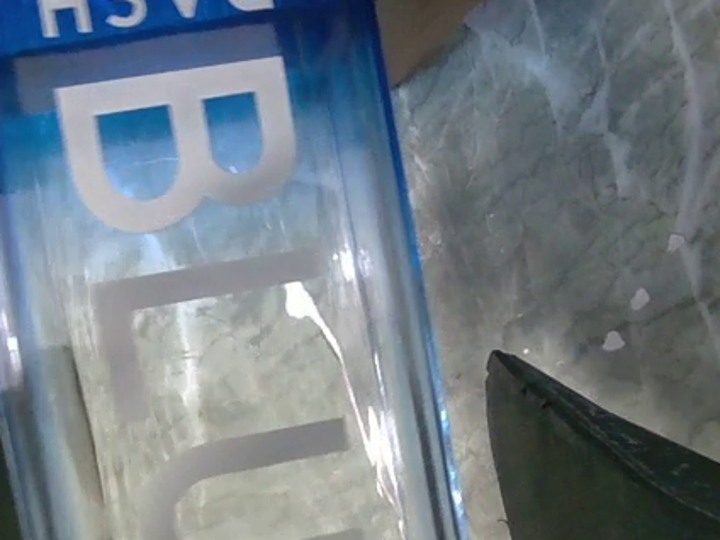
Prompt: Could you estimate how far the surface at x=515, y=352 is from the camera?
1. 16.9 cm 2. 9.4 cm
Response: 1.

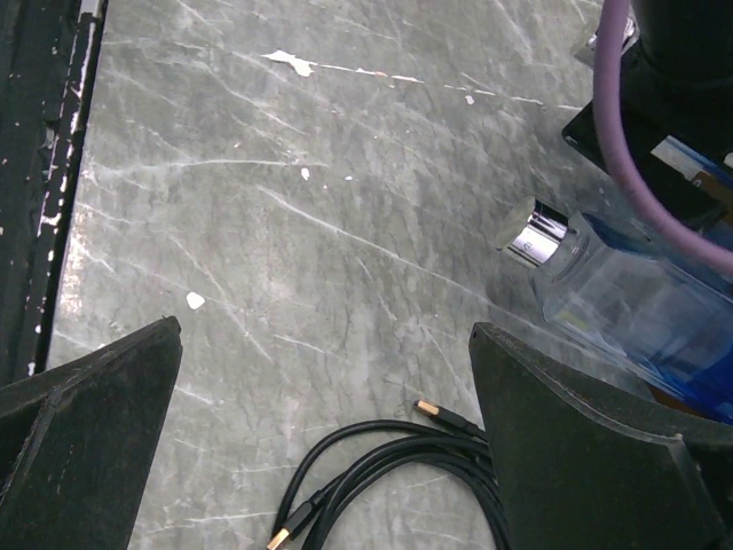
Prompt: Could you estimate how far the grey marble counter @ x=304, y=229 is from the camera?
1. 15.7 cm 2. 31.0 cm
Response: 2.

